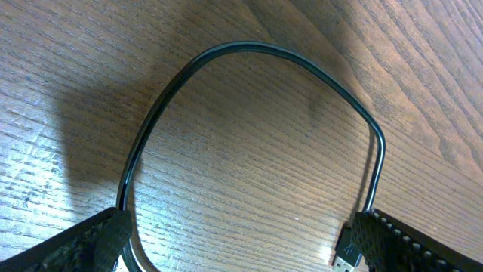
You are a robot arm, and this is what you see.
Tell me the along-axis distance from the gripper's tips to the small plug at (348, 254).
Approximately 4.2 cm.
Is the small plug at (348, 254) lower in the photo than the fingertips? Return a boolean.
True.
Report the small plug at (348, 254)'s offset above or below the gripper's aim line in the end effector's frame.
Down by 7.2 cm.
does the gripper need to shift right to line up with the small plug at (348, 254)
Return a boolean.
true
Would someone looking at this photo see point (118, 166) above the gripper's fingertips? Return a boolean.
True.
